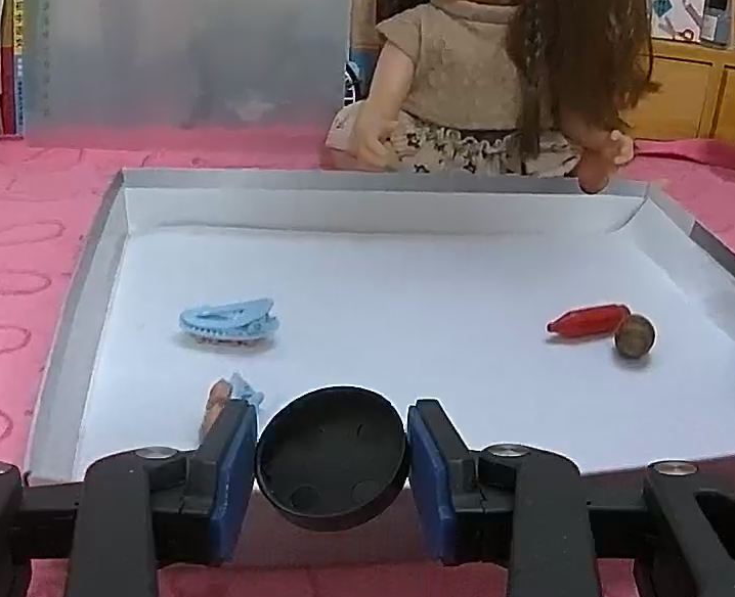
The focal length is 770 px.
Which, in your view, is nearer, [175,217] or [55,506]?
[55,506]

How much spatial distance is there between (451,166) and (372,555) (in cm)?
31.5

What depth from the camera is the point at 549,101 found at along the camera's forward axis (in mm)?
457

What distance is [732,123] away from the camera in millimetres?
595

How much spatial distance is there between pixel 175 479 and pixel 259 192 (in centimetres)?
30.3

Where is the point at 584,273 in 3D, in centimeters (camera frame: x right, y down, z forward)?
(11.4, -1.2, 39.0)

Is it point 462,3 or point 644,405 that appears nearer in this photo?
point 644,405

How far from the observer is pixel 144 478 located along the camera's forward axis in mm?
95

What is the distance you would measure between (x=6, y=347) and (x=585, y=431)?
233mm

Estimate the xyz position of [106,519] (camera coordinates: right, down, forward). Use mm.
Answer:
(-30, 26, 82)

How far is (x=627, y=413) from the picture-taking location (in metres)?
0.292

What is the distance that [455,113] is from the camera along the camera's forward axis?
1.529 ft

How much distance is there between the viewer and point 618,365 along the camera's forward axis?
32.1cm

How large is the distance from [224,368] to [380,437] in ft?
0.500

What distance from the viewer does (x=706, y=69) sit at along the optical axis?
1.882 ft

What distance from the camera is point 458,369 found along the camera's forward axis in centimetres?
31.0

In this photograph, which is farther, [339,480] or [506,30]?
[506,30]

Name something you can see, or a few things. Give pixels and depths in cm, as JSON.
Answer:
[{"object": "hollow black cap", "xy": [332, 456], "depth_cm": 15.3}]
